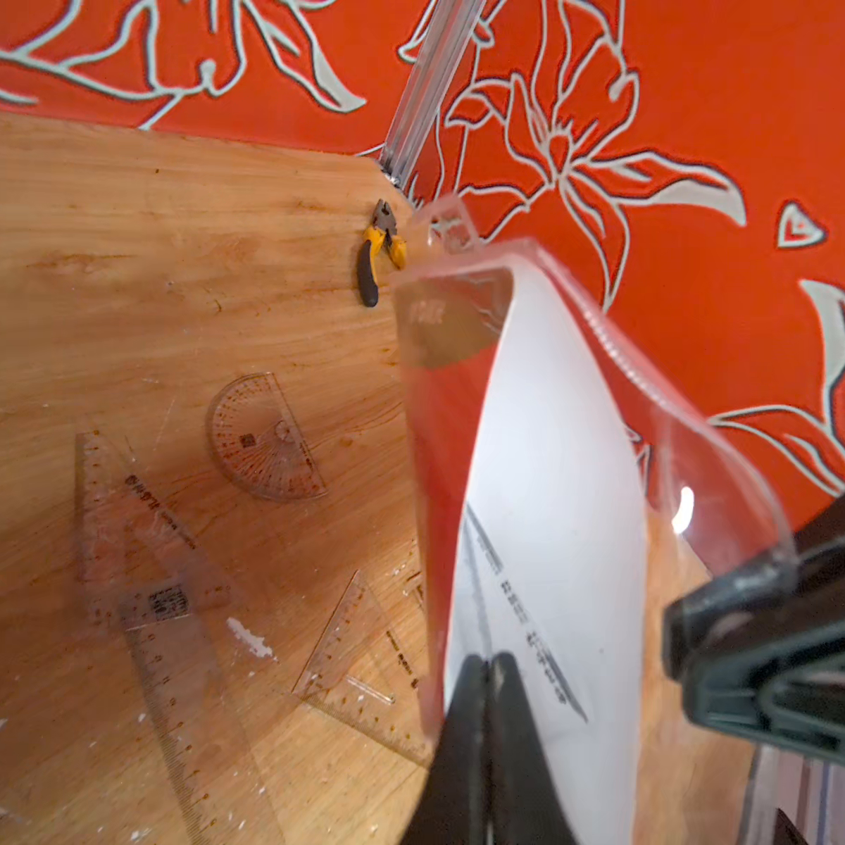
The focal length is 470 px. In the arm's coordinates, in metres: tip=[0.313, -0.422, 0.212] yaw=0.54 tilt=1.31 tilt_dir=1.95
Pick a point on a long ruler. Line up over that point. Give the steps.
Long ruler: at (191, 731)
Where the gripper would land: (268, 816)
Gap right in the image ≈ -0.043 m
Gap up in the image ≈ 0.026 m
Image right, in the arm's axes = (cos(yaw), sin(yaw)) = (cos(0.54), sin(0.54)) = (0.858, 0.514)
Image up, in the arm's axes = (-sin(yaw), cos(yaw)) = (-0.514, 0.858)
Move = gap right · image right + gap up · image up = -0.043 · (0.858, 0.514) + 0.026 · (-0.514, 0.858) = (-0.050, 0.000) m
New position = tip + move = (0.313, -0.422) + (-0.050, 0.000) = (0.263, -0.422) m
Length of the move = √((-0.050)² + 0.000²) = 0.050 m
Already lined up (within 0.02 m)? 0.050 ≥ 0.02, so no
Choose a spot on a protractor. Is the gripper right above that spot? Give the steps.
Protractor: at (263, 440)
Where the gripper would land: (268, 816)
Gap right in the image ≈ -0.062 m
Gap up in the image ≈ 0.179 m
Image right, in the arm's axes = (cos(yaw), sin(yaw)) = (cos(0.54), sin(0.54)) = (0.858, 0.514)
Image up, in the arm's axes = (-sin(yaw), cos(yaw)) = (-0.514, 0.858)
Move = gap right · image right + gap up · image up = -0.062 · (0.858, 0.514) + 0.179 · (-0.514, 0.858) = (-0.145, 0.122) m
New position = tip + move = (0.313, -0.422) + (-0.145, 0.122) = (0.168, -0.300) m
Length of the move = √((-0.145)² + 0.122²) = 0.189 m
Lined up (within 0.02 m)? 0.189 ≥ 0.02, so no
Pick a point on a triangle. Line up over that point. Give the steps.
Triangle: at (125, 525)
Where the gripper would land: (268, 816)
Gap right in the image ≈ -0.106 m
Gap up in the image ≈ 0.105 m
Image right, in the arm's axes = (cos(yaw), sin(yaw)) = (cos(0.54), sin(0.54)) = (0.858, 0.514)
Image up, in the arm's axes = (-sin(yaw), cos(yaw)) = (-0.514, 0.858)
Move = gap right · image right + gap up · image up = -0.106 · (0.858, 0.514) + 0.105 · (-0.514, 0.858) = (-0.145, 0.036) m
New position = tip + move = (0.313, -0.422) + (-0.145, 0.036) = (0.168, -0.386) m
Length of the move = √((-0.145)² + 0.036²) = 0.149 m
Already lined up (within 0.02 m)? 0.149 ≥ 0.02, so no
